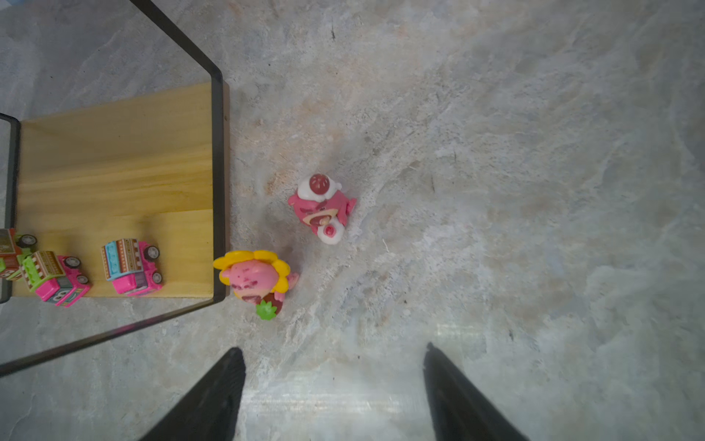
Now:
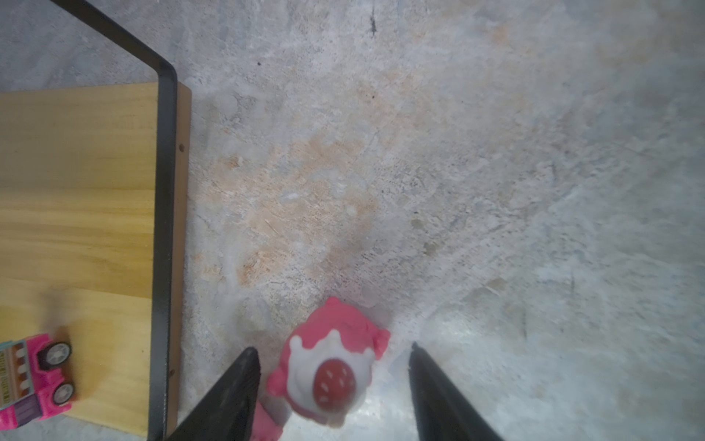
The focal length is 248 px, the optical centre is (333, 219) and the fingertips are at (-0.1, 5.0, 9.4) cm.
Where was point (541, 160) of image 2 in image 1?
[430, 92]
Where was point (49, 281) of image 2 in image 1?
[143, 212]
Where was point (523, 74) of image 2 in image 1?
[415, 49]
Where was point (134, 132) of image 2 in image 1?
[196, 112]
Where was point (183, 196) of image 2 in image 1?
[227, 146]
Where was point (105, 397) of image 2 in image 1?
[184, 278]
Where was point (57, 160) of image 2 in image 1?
[146, 137]
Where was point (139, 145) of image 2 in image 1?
[200, 119]
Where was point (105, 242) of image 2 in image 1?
[180, 180]
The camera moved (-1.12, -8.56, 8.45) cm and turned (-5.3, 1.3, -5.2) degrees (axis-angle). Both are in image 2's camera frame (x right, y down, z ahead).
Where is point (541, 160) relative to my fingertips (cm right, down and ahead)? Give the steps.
Same point in image 1: (430, 92)
Lens distortion: small
With the camera's turn undone = (430, 92) rotated by (5.3, -1.3, 5.2) degrees = (441, 73)
Disparity in x = 441 - 541 = -100 px
Pixels from centre = 441 - 333 = 108 px
Depth = (focal length × move right - pixels from centre × move ahead) / disparity = (248 × (-1.12) - 108 × 8.45) / (-100) = (-277.76 - 912.6) / (-100) = -1190.36 / (-100) = 11.9 cm
Right of the camera = (x - centre x) × depth / focal length = (541 - 333) × 11.9 / 248 = 10.0 cm
Down from the camera = (y - centre y) × depth / focal length = (160 - 219) × 11.9 / 248 = -2.8 cm
Offset = (right, down, depth) - fingertips = (10.0, -2.8, 11.9) - (-0.1, 5.0, 9.4) = (10.1, -7.8, 2.5) cm
Between the fingers? no
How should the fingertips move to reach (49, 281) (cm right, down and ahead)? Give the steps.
Same point in image 1: (143, 212)
Lens distortion: small
With the camera's turn undone = (143, 212) rotated by (5.3, -1.3, 5.2) degrees = (134, 171)
Disparity in y = 171 - 281 = -110 px
Pixels from centre = 171 - 219 = -48 px
Depth = (focal length × move down - pixels from centre × move ahead) / disparity = (248 × (-8.56) - (-48) × 8.45) / (-110) = (-2122.88 - (-405.6)) / (-110) = -1717.28 / (-110) = 15.6 cm
Right of the camera ≈ -17.9 cm
Down from the camera ≈ 3.6 cm
Offset = (right, down, depth) - fingertips = (-17.9, 3.6, 15.6) - (-0.1, 5.0, 9.4) = (-17.8, -1.4, 6.2) cm
Between the fingers? no
